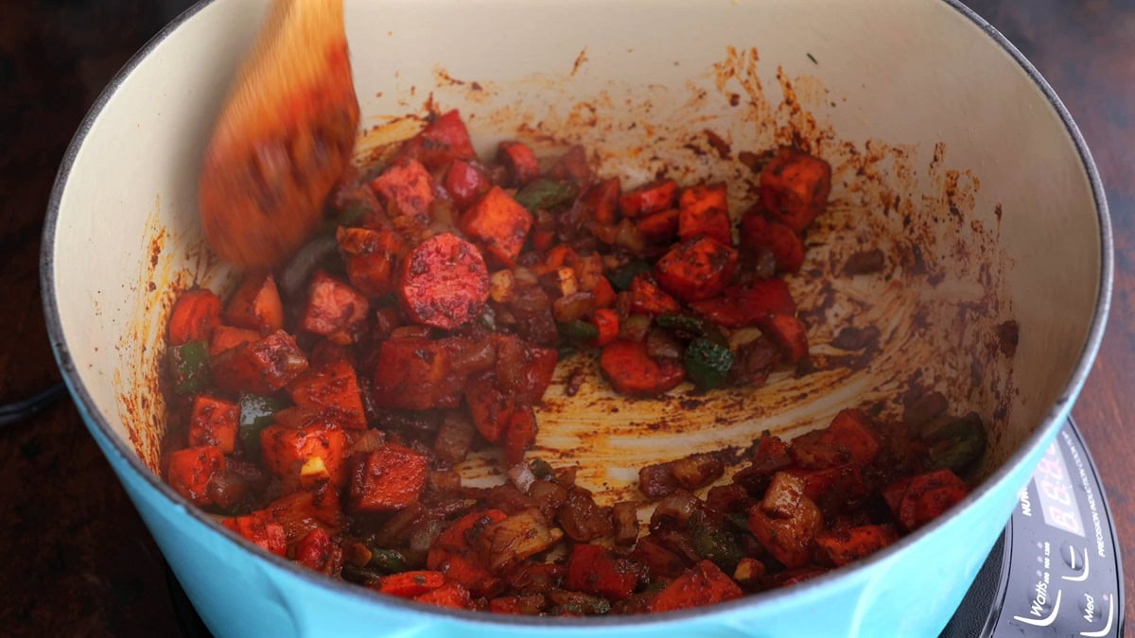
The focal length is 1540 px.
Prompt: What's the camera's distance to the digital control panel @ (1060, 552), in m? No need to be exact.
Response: 0.50 m.

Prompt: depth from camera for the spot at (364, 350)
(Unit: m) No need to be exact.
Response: 0.56 m.

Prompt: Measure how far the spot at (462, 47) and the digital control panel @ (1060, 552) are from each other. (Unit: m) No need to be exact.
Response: 0.27 m.

